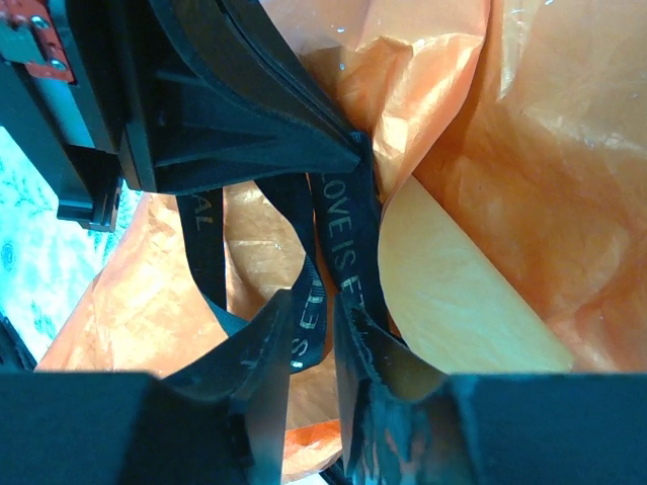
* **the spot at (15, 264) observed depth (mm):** 396
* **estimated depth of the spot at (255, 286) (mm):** 186
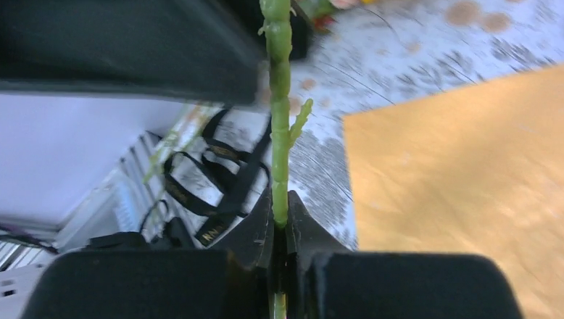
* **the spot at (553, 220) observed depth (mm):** 276
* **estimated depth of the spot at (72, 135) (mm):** 530
